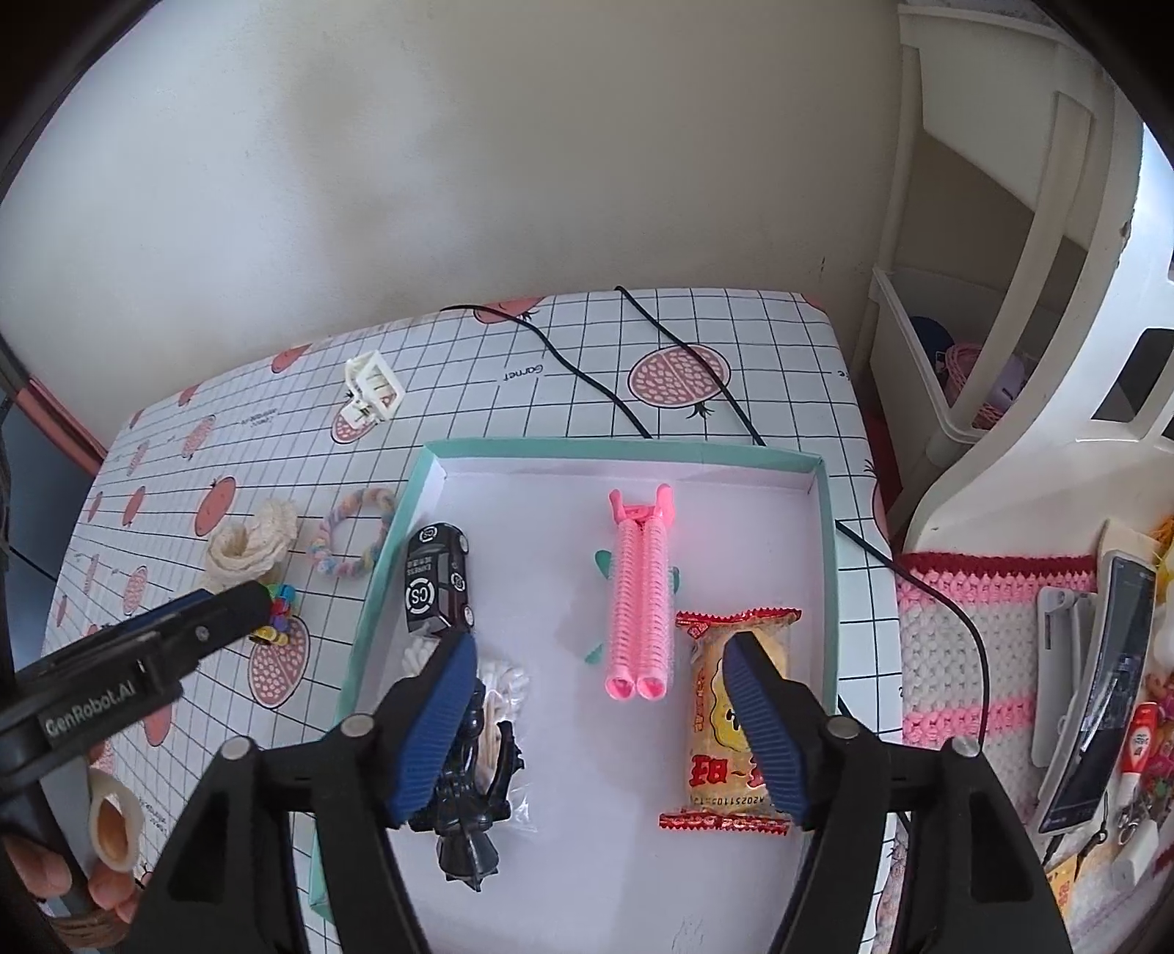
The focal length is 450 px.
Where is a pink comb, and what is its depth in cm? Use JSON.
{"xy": [642, 614], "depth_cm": 17.6}
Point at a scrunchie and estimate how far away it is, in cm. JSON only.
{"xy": [328, 564], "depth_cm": 27.2}
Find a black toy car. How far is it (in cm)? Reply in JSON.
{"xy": [438, 607], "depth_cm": 21.0}
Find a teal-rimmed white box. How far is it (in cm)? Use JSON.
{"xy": [519, 455], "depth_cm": 25.9}
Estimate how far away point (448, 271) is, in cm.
42.8
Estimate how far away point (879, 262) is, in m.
0.317
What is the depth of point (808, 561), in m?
0.213
